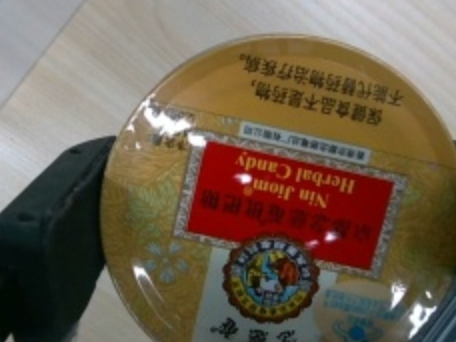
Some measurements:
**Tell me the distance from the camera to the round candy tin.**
Close to 7cm.

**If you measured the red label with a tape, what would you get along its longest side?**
It's 3cm long.

